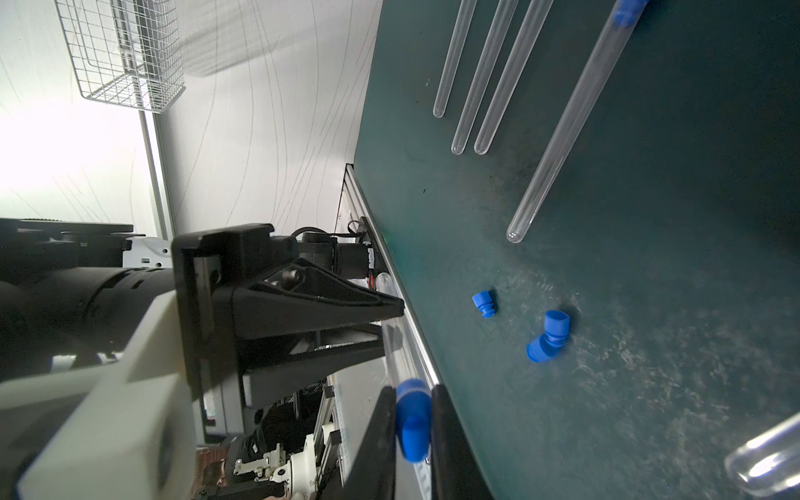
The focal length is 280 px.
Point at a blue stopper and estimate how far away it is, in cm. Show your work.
Pixel: (413, 419)
Opposite edges: (396, 421), (431, 420)
Span in the image = sqrt((431 - 396)^2 + (421 - 420)^2) = 35 px
True span ≈ 1.0 cm
Distance = focal length * true span / span in the image = 280 * 1.0 / 35 = 8.0 cm
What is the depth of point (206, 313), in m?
0.13
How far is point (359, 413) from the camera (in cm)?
56.2
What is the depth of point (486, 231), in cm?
26.4
